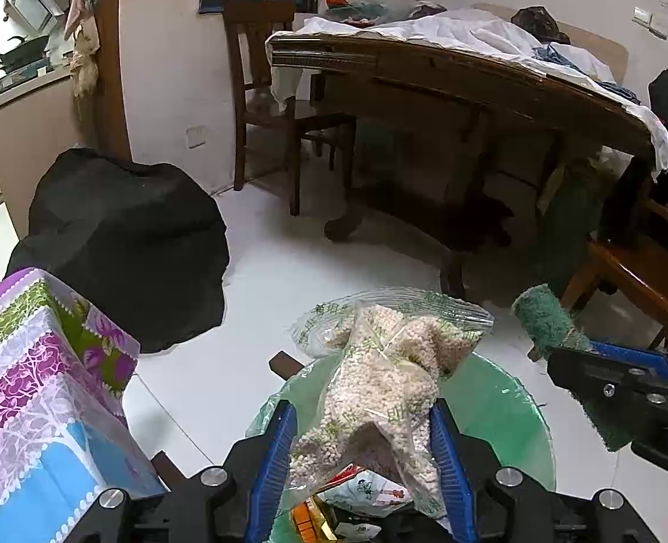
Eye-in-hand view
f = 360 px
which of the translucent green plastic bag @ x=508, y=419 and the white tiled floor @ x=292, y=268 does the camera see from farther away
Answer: the white tiled floor
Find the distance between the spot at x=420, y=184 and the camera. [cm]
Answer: ~116.0 cm
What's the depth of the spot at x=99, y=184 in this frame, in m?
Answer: ~1.025 m
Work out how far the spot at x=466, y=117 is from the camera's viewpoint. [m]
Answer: ~0.669 m
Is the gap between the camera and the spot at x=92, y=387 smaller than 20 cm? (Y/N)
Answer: N
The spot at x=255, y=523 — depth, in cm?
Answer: ~6.1 cm
